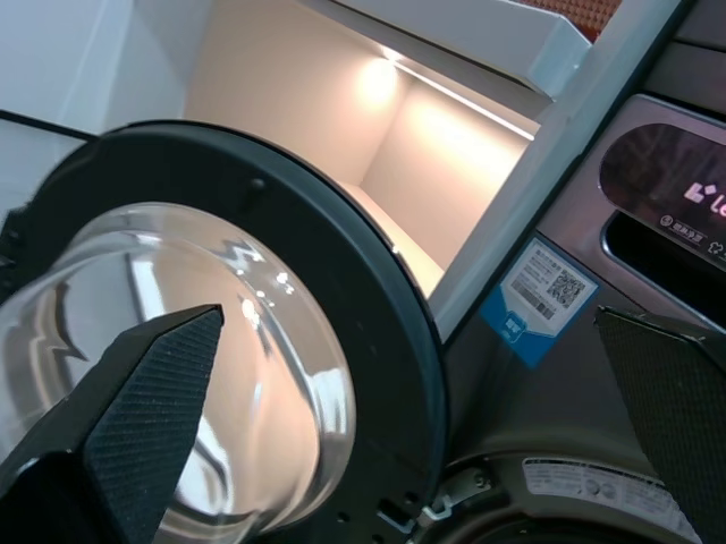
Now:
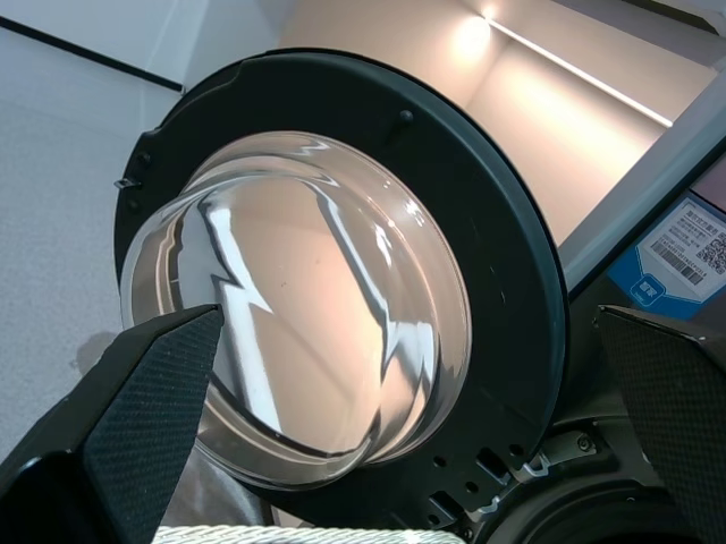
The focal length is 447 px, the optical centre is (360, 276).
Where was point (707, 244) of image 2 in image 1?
[553, 280]
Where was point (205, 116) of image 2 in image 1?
[70, 190]
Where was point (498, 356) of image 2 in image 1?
[380, 407]
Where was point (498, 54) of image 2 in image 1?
[406, 92]
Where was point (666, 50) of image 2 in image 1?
[501, 105]
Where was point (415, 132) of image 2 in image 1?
[269, 198]
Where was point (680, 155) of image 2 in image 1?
[522, 200]
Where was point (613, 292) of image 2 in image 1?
[486, 331]
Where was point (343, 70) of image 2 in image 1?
[195, 143]
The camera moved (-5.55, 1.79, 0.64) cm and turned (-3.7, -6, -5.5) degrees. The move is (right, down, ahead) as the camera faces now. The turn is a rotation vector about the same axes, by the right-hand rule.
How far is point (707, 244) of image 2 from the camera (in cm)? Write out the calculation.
Same point in image 1: (553, 280)
Lens distortion: small
Corrected for the turn = (553, 280) rotated by (3.7, 6, 5.5) degrees = (611, 272)
Disparity in x = 611 - 707 = -96 px
Pixels from centre = 611 - 360 = 251 px
Depth = (focal length × move right - pixels from centre × move ahead) / disparity = (447 × (-5.55) - 251 × 0.64) / (-96) = (-2480.85 - 160.64) / (-96) = -2641.49 / (-96) = 27.5 cm
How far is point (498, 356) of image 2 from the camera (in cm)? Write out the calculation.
Same point in image 1: (380, 407)
Lens distortion: small
Corrected for the turn = (380, 407) rotated by (3.7, 6, 5.5) degrees = (415, 381)
Disparity in x = 415 - 498 = -83 px
Pixels from centre = 415 - 360 = 55 px
Depth = (focal length × move right - pixels from centre × move ahead) / disparity = (447 × (-5.55) - 55 × 0.64) / (-83) = (-2480.85 - 35.2) / (-83) = -2516.05 / (-83) = 30.3 cm
